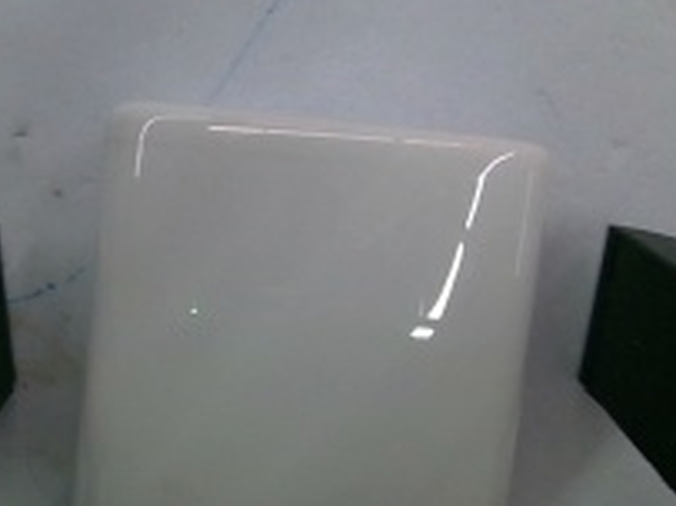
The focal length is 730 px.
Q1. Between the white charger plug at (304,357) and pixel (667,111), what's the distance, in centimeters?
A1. approx. 6.3 cm

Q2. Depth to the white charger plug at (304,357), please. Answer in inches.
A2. approx. 3.0 in

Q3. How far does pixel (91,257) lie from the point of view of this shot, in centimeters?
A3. approx. 9.4 cm

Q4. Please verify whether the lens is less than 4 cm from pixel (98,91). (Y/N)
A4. N

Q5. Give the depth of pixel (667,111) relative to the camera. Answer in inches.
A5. approx. 4.1 in

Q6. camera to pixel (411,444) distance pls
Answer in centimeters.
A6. approx. 7.7 cm

